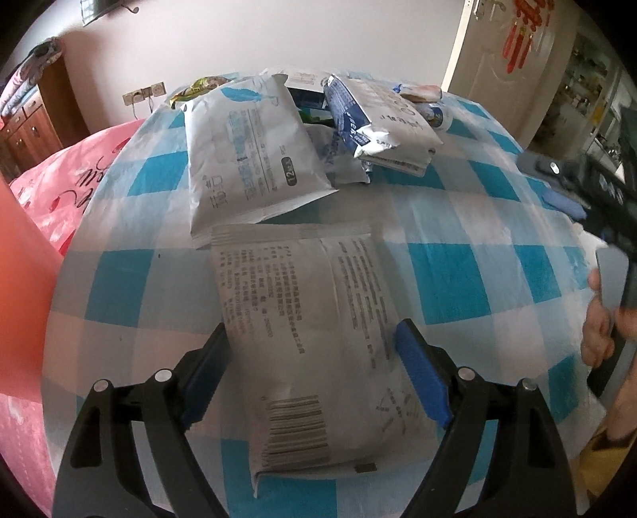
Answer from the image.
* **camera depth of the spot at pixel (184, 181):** 0.174 metres.
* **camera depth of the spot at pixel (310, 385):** 0.098 metres.
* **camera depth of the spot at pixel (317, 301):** 0.118 metres.
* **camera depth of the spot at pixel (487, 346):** 0.120 metres.
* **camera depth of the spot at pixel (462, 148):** 0.230 metres.
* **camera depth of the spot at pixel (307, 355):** 0.105 metres.
